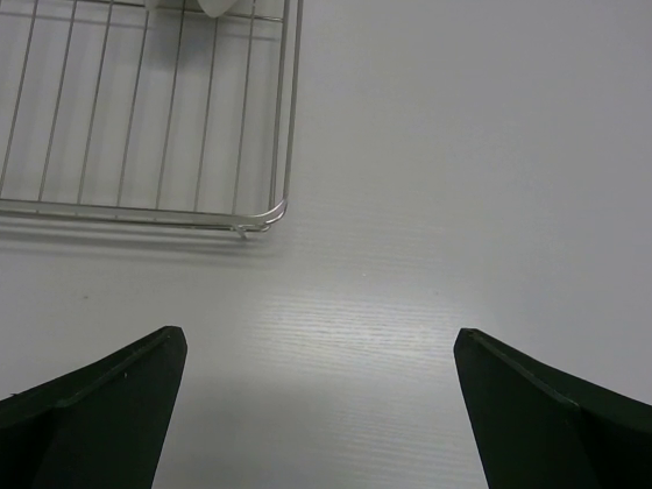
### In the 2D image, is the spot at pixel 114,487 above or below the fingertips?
The spot at pixel 114,487 appears below the fingertips in the 2D image.

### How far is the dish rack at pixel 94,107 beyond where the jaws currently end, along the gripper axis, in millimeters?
282 mm forward.

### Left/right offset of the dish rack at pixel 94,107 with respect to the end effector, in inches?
Should be 7.5 in to the left.

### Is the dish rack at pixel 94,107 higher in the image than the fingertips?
Yes.

